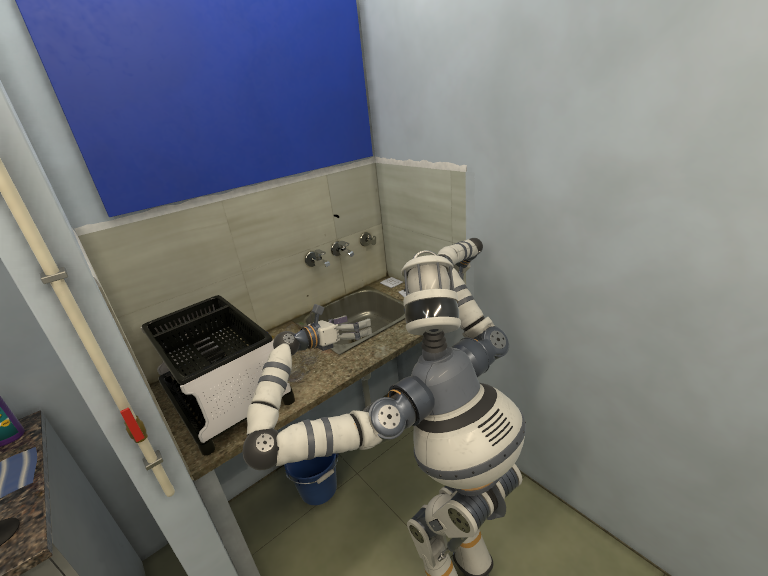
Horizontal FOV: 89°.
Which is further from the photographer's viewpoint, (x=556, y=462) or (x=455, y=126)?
(x=556, y=462)

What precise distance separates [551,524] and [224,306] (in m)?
1.660

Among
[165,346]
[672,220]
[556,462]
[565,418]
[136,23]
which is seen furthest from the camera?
[556,462]

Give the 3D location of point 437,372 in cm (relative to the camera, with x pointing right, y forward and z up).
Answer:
(14.1, 103.2, -22.3)

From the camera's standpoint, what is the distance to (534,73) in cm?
120.3

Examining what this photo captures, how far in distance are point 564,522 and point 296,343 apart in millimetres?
1510

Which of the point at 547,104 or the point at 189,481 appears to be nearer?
the point at 189,481

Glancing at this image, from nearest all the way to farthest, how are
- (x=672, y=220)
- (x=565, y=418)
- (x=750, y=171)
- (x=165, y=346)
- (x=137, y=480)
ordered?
1. (x=750, y=171)
2. (x=137, y=480)
3. (x=672, y=220)
4. (x=165, y=346)
5. (x=565, y=418)

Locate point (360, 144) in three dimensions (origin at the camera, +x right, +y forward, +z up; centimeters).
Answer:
(-11.0, 182.7, 66.9)

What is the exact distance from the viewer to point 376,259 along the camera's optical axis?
2.119 meters

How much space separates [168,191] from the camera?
1.375 metres

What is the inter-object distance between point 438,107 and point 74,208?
4.276 feet

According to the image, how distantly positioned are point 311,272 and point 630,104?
1.367 m

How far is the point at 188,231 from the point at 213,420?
71.0cm

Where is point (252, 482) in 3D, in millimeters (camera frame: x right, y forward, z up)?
(-679, 2022, -1004)

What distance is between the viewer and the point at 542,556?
5.262 ft

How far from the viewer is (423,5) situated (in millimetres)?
1411

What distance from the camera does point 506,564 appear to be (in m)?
1.591

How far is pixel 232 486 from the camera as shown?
1948 mm

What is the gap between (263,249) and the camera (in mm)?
1681

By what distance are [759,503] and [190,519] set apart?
1674mm

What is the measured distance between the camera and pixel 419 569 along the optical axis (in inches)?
63.24
